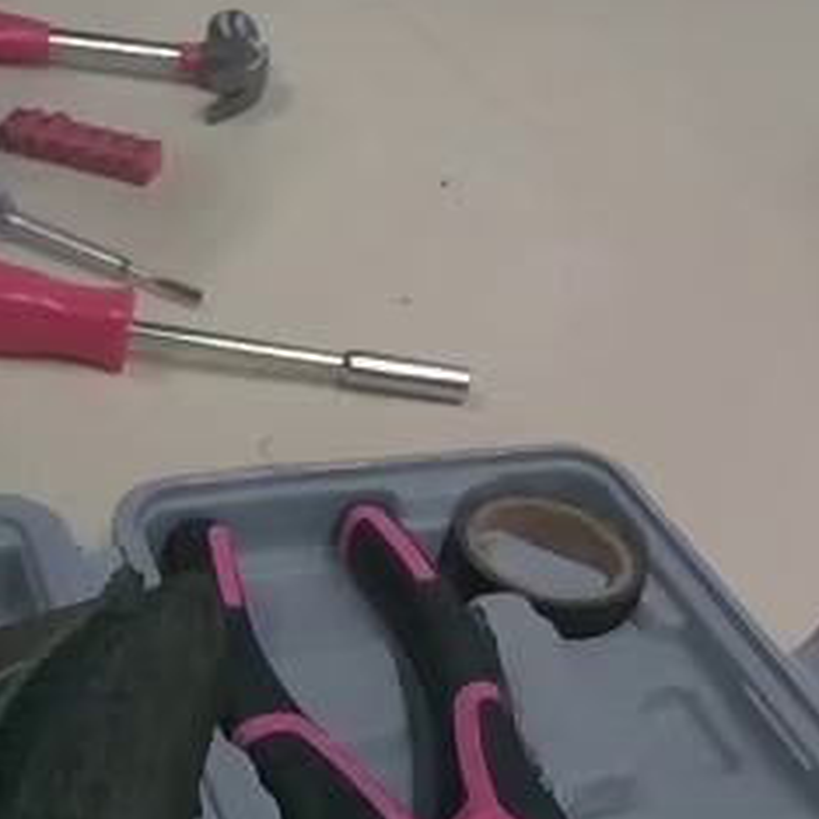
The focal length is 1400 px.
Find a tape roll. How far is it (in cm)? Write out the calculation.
Location: (558, 551)
Endpoints: (456, 518), (639, 590)
Span in pixels = sqrt((639 - 456)^2 + (590 - 518)^2) = 197 px
Actual span: about 4.3 cm
Depth = focal length * actual span / span in pixels = 1400 * 4.3 / 197 = 30.6 cm
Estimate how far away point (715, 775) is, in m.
0.27
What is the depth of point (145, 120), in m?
0.47
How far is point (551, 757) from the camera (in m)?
0.26
